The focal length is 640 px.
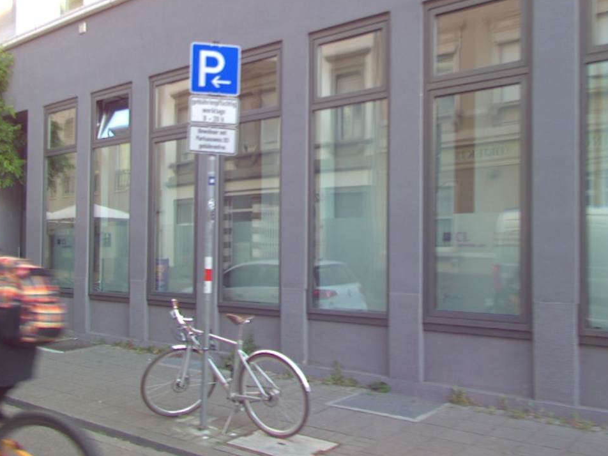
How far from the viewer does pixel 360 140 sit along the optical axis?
7641 mm

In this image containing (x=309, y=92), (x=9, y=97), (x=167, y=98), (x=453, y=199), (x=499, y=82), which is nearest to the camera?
(x=499, y=82)

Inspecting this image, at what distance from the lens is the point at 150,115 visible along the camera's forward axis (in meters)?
8.99

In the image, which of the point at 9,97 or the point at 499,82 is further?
the point at 9,97

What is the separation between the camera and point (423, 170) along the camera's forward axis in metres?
6.35

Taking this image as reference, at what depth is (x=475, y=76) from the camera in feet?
20.1

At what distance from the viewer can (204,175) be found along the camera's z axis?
325 inches

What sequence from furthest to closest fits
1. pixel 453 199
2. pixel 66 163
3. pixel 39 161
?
pixel 66 163 > pixel 39 161 > pixel 453 199

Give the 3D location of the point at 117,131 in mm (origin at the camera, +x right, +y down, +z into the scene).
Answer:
(-3120, -1562, 10498)

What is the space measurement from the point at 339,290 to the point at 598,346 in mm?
2887

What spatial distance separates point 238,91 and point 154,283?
170 inches

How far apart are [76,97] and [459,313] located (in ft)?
23.5

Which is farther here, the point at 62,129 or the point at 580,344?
the point at 62,129

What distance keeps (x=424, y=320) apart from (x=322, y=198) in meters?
1.89

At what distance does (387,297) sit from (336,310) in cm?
83

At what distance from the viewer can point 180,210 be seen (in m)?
9.49

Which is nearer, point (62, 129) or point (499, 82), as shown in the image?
point (499, 82)

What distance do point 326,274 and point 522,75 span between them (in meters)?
2.94

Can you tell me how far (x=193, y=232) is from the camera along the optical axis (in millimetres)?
8341

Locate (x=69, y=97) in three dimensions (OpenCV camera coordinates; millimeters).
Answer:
(-3859, -2086, 10295)

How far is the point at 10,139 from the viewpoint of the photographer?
38.1ft

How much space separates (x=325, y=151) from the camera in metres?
7.59

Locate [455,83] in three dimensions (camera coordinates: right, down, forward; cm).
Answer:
(145, -135, 622)
